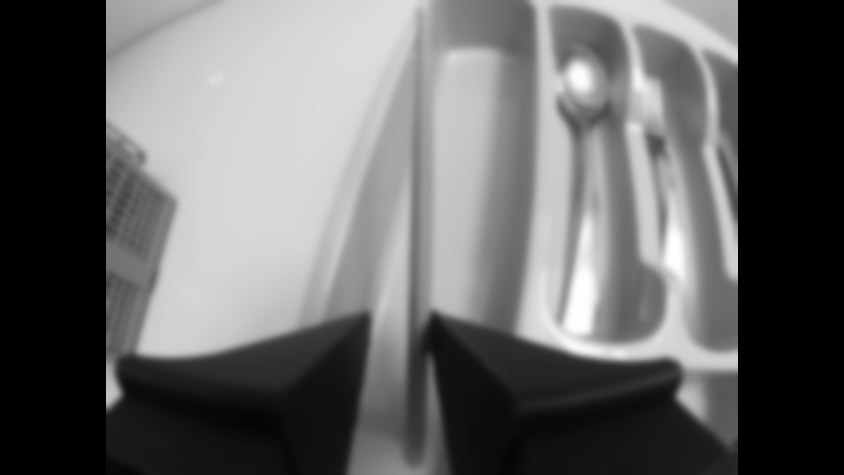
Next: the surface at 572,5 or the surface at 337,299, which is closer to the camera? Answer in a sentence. The nearer to the camera, of the surface at 572,5 and the surface at 337,299, is the surface at 337,299.
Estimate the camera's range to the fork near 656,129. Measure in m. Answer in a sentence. From the viewpoint of this photo, the fork near 656,129 is 0.195 meters away.
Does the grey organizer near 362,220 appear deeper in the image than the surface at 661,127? No
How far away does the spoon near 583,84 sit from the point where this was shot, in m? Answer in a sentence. The picture puts the spoon near 583,84 at a depth of 0.200 meters.
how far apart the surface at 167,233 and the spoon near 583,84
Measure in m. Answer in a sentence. The distance separating the surface at 167,233 and the spoon near 583,84 is roughly 0.330 meters.
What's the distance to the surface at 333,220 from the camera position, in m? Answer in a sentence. The estimated depth of the surface at 333,220 from the camera is 0.141 meters.
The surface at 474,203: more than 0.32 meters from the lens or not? No
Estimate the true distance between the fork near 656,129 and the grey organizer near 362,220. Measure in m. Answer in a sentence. The straight-line distance between the fork near 656,129 and the grey organizer near 362,220 is 0.216 meters.
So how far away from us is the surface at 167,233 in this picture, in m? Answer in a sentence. Along the camera's viewing axis, the surface at 167,233 is 0.212 meters out.
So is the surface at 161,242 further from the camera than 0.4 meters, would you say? No
